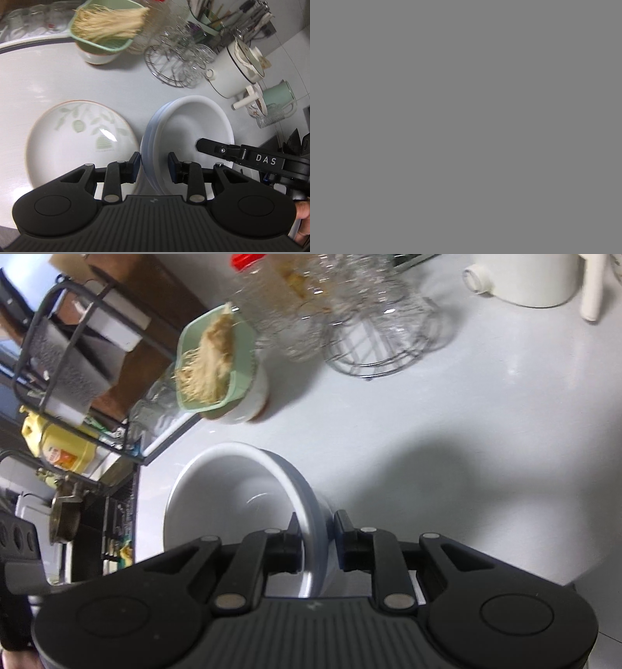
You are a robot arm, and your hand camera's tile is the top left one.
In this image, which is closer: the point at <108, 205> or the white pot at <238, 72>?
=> point at <108, 205>
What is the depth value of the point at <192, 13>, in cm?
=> 36.0
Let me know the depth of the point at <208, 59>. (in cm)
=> 31.5
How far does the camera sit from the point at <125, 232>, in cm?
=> 4.0
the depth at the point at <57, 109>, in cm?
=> 19.3
